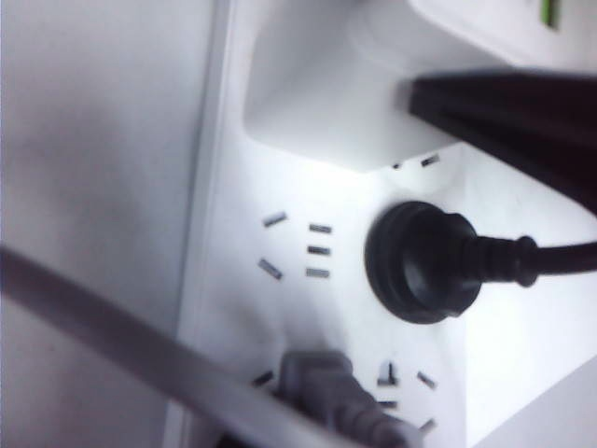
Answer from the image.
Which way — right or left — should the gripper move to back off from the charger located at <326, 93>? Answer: Left
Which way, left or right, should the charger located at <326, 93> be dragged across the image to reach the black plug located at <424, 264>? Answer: Right
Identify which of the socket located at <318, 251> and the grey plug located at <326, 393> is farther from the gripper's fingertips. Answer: The socket
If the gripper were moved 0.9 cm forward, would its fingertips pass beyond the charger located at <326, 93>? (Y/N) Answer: N
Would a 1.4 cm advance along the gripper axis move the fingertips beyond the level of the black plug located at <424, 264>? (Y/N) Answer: N
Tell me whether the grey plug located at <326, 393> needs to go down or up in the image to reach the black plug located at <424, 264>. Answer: Up
